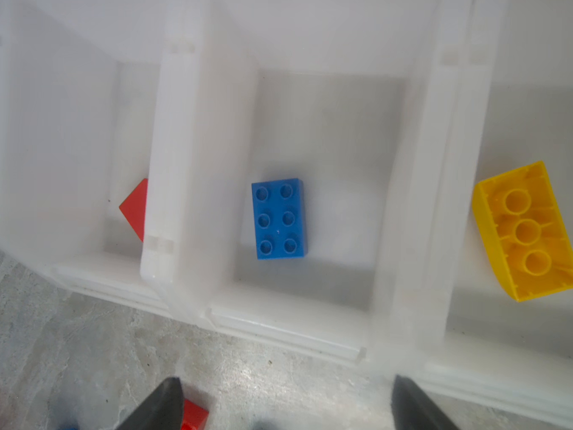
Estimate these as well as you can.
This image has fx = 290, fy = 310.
If I tell you to grab whichever is farther left in the image, which do you take, the blue lego at pixel x=276, y=196 or the yellow curved plastic brick at pixel x=516, y=212?
the blue lego
Horizontally in the camera view, the space between the blue lego at pixel x=276, y=196 and the yellow curved plastic brick at pixel x=516, y=212 lies on which side of the yellow curved plastic brick at pixel x=516, y=212, right or left?
left
